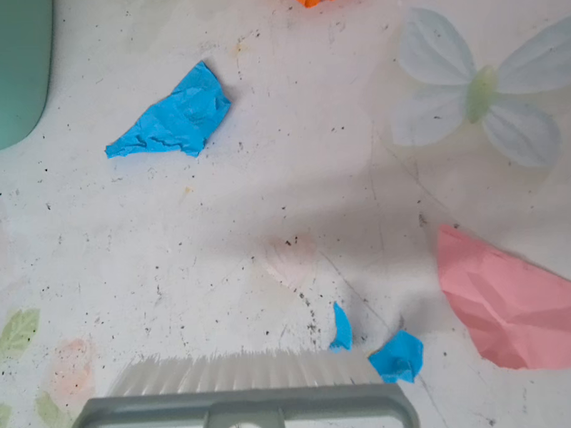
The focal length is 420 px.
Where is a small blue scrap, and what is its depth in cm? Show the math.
Location: (179, 121)
Edge pixels: (152, 105), (197, 155)
Size in the image = sqrt((197 - 152)**2 + (155 - 105)**2) = 67 px
True size ~ 5.0 cm
Depth = focal length * true size / size in the image = 420 * 5.0 / 67 = 31.3 cm
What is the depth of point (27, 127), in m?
0.354
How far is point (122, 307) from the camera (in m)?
0.297
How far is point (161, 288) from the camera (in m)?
0.288
